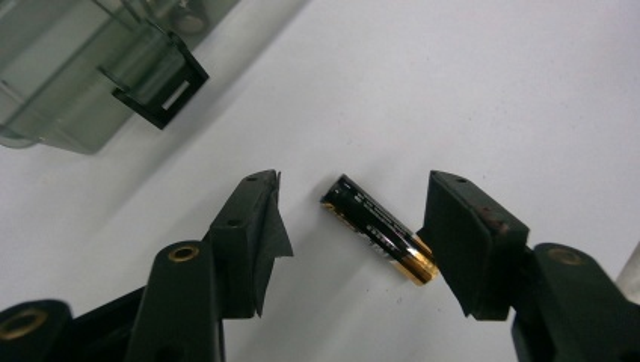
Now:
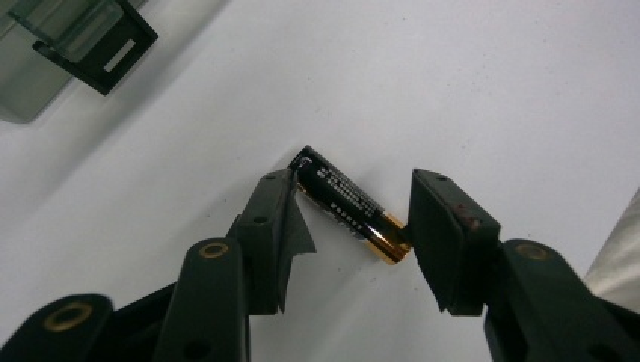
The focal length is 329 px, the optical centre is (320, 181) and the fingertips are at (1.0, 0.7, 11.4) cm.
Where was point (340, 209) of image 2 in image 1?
[375, 232]
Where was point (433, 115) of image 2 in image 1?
[457, 146]
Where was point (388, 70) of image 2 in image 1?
[414, 105]
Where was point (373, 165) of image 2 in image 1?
[403, 191]
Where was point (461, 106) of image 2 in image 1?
[481, 138]
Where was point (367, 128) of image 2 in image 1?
[397, 158]
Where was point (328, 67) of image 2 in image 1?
[359, 102]
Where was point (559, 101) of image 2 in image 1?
[574, 134]
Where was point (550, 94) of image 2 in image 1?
[565, 127]
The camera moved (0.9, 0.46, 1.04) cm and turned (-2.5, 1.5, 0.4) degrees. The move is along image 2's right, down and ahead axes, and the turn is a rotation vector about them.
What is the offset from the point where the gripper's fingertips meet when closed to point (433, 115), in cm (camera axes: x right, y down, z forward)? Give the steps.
Match in image 1: (457, 146)
Lens distortion: small
With the camera's turn undone = (457, 146) rotated by (2.5, -1.5, -0.4) degrees = (447, 131)
Shift in y = 131 - 115 = 16 px
Pixels from centre = 131 - 181 = -50 px
Depth = (focal length * move down - pixels from centre * move ahead) / shift = (329 * 0.46 - (-50) * 1.04) / 16 = (151.34 - (-52)) / 16 = 203.34 / 16 = 12.7 cm
Right of the camera = (x - centre x) * depth / focal length = (433 - 320) * 12.7 / 329 = 4.4 cm
Down from the camera = (y - centre y) * depth / focal length = (115 - 181) * 12.7 / 329 = -2.5 cm
From the fingertips = (right, down, depth) - fingertips = (4.4, -2.5, 12.7) - (1.0, 0.7, 11.4) = (3.4, -3.2, 1.3) cm
If I closed now, would that point be between the fingertips? no
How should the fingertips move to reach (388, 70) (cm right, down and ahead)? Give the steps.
Match in image 1: (414, 105)
Lens distortion: small
With the camera's turn undone = (414, 105) rotated by (2.5, -1.5, -0.4) degrees = (405, 90)
Shift in y = 90 - 70 = 20 px
Pixels from centre = 90 - 181 = -91 px
Depth = (focal length * move down - pixels from centre * move ahead) / shift = (329 * 0.46 - (-91) * 1.04) / 20 = (151.34 - (-94.64)) / 20 = 245.98 / 20 = 12.3 cm
Right of the camera = (x - centre x) * depth / focal length = (388 - 320) * 12.3 / 329 = 2.5 cm
Down from the camera = (y - centre y) * depth / focal length = (70 - 181) * 12.3 / 329 = -4.1 cm
From the fingertips = (right, down, depth) - fingertips = (2.5, -4.1, 12.3) - (1.0, 0.7, 11.4) = (1.5, -4.8, 0.9) cm
If I closed now, would that point be between the fingertips? no
